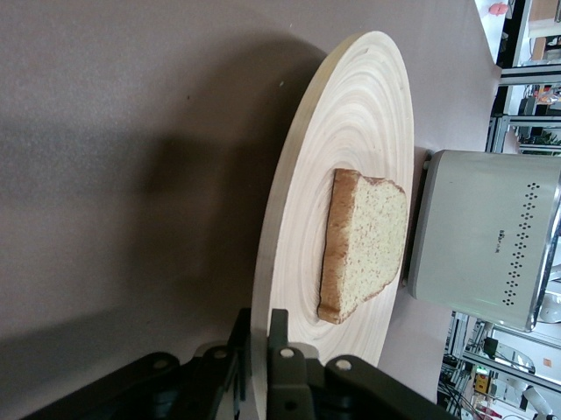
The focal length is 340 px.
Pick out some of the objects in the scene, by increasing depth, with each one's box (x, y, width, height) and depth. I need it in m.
bread slice: [317, 169, 91, 155], 0.270 m
white toaster: [408, 150, 153, 182], 0.460 m

